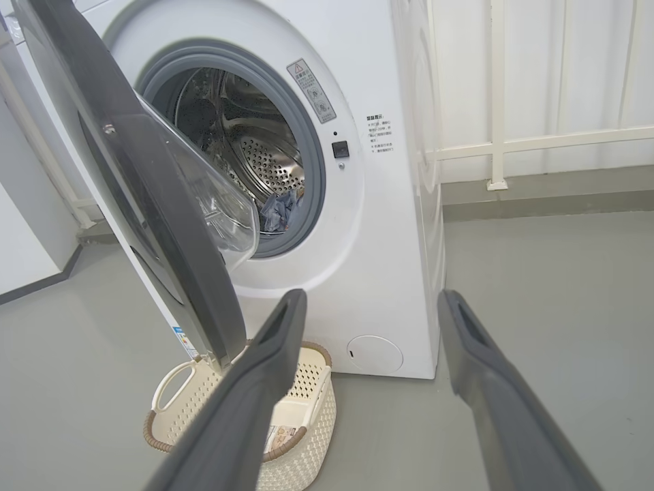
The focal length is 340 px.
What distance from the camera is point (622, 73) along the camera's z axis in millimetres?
900

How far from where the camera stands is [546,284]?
2.565 ft

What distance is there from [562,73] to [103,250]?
6.880ft

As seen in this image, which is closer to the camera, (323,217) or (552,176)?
(323,217)

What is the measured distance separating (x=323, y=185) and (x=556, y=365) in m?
0.532

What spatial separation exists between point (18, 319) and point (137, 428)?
98.1 centimetres

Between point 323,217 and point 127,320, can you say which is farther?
point 127,320

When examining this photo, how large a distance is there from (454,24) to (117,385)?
1352 millimetres

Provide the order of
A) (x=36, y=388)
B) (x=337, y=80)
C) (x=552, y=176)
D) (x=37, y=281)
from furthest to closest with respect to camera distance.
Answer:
(x=37, y=281), (x=552, y=176), (x=36, y=388), (x=337, y=80)

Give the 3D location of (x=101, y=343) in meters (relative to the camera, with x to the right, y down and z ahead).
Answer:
(-0.652, 0.284, 1.021)

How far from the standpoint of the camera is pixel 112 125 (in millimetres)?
232

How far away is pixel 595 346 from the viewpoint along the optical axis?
0.583 m

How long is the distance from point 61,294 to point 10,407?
67.7 centimetres

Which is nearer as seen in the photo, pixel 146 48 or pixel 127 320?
pixel 146 48

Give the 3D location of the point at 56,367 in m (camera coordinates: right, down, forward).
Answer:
(-0.740, 0.335, 0.968)

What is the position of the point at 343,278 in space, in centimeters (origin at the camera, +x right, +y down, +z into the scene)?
(2.7, 5.4, 54.0)

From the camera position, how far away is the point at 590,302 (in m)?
0.688

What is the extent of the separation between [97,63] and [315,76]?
0.242 metres

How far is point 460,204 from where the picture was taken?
1153mm

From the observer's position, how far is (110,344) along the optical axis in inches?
39.41

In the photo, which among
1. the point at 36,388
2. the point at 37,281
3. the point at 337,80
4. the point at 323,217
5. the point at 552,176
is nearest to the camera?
the point at 337,80

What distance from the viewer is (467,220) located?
1.191 m

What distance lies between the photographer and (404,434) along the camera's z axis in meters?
0.536
